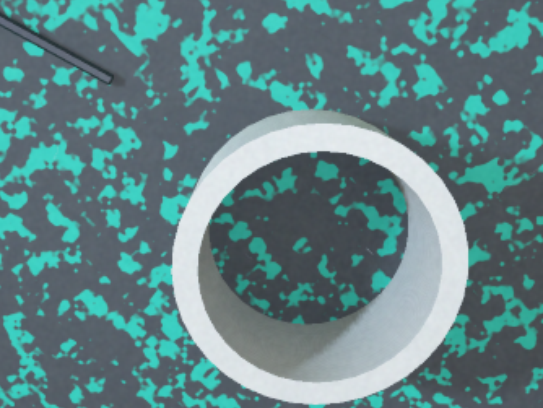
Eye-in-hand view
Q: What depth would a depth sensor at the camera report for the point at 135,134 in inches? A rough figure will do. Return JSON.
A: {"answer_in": 9}
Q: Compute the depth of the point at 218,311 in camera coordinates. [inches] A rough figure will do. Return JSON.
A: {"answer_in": 9}
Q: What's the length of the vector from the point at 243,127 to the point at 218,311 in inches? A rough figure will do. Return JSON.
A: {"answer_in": 3}
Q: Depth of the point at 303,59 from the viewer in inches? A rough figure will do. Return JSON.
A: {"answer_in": 9}
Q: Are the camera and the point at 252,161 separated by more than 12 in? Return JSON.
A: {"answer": false}
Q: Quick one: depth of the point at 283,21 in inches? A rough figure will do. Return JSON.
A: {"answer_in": 9}
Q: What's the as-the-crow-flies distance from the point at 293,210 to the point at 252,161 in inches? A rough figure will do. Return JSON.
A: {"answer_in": 2}
